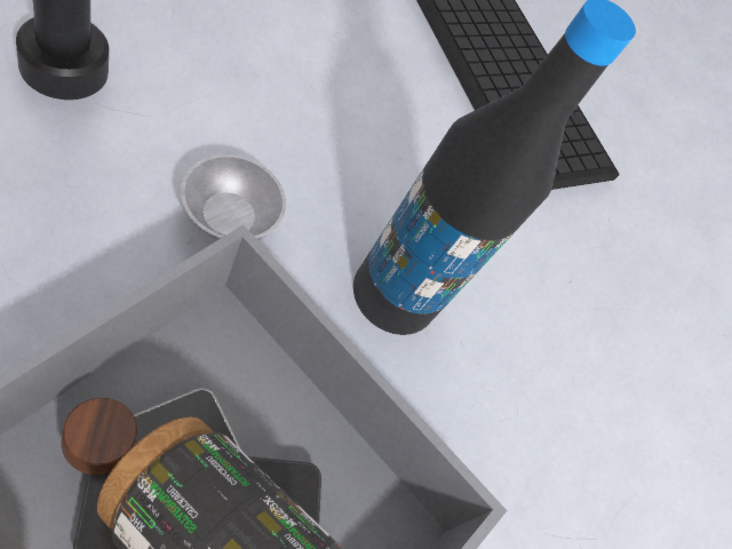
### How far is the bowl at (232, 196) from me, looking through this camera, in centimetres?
59.4

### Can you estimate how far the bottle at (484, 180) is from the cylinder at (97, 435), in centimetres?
27.9

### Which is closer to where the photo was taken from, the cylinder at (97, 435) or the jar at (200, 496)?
jar

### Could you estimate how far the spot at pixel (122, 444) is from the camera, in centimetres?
43.5

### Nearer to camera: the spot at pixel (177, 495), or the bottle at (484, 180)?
spot at pixel (177, 495)

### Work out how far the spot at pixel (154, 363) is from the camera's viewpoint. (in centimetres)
50.4

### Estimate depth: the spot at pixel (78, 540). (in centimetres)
42.3

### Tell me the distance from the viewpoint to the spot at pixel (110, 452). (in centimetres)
42.9

